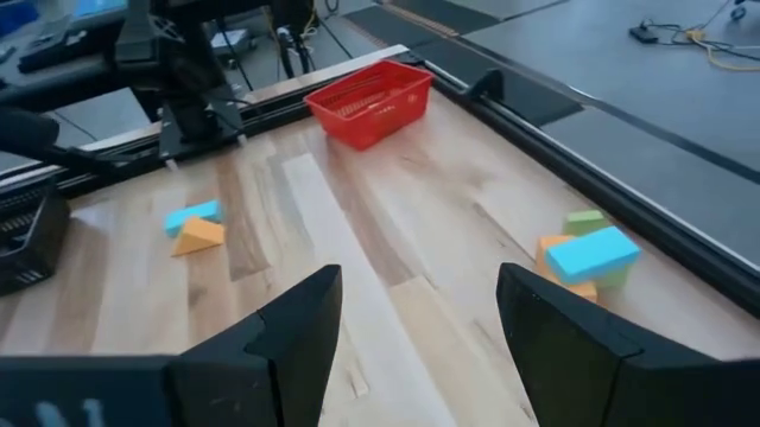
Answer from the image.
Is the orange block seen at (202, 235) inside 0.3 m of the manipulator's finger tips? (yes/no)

no

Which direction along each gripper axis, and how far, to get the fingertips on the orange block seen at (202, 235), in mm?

left 211 mm, down 112 mm, forward 290 mm

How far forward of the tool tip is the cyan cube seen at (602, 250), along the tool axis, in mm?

164 mm

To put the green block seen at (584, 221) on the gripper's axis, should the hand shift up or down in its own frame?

down

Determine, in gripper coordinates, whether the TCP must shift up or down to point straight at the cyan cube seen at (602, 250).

down

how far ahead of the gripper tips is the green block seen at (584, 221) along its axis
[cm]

21.3 cm

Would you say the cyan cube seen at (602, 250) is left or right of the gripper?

right

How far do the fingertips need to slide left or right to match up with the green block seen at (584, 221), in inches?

right 6.3 in

